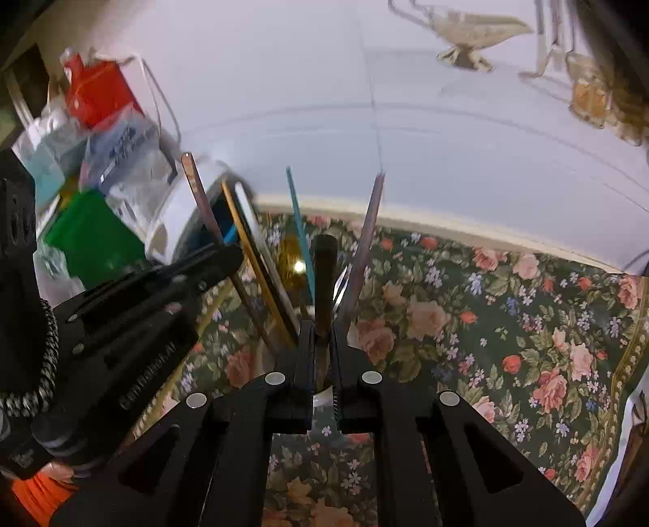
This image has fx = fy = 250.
* **sensor-to-dark round-handled utensil at [325, 276] distance:** 3.3 in
* **camera-to-dark floral cloth at [506, 324] distance:** 9.7 in
* **lens-to-surface at [337, 442] distance:** 8.9 in
* **the surface at [284, 382] depth:** 2.8 in
* **camera-nearest of the surface at [403, 166] and the surface at [158, 178]:** The surface at [403, 166]
* **depth to the surface at [483, 336]:** 9.9 in
